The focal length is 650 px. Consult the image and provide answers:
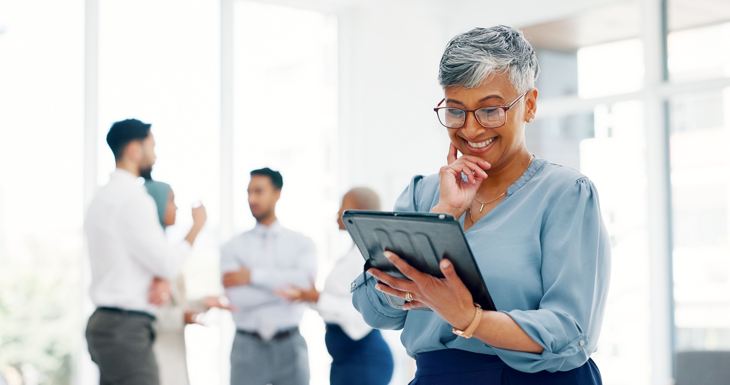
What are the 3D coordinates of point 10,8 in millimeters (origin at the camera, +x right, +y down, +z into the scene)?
(-2455, -1272, 4500)

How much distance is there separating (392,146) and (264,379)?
9.90 feet

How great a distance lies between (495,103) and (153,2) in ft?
14.6

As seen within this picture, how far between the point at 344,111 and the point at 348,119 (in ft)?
0.30

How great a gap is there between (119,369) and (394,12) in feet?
14.0

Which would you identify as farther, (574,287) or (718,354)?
(718,354)

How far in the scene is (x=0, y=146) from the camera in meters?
4.39

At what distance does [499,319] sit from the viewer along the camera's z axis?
1078 mm

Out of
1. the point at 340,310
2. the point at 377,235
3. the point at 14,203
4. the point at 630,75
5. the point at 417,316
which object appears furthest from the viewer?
the point at 630,75

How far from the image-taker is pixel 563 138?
569cm

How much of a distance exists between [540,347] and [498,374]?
0.13 metres

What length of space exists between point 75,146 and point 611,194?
415 centimetres

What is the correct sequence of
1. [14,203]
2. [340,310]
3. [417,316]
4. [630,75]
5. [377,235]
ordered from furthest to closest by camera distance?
[630,75]
[14,203]
[340,310]
[417,316]
[377,235]

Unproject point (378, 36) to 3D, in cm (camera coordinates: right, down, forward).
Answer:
(13, -147, 609)

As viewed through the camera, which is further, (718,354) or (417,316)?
(718,354)

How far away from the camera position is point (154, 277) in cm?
322

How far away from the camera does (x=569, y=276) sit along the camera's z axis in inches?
44.3

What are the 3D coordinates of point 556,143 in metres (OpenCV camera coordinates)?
(1.69, -0.44, 5.75)

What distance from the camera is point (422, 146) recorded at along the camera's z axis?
633 cm

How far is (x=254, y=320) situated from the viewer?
12.1ft

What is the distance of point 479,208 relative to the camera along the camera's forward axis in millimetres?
1370

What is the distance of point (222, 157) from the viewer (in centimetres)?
533
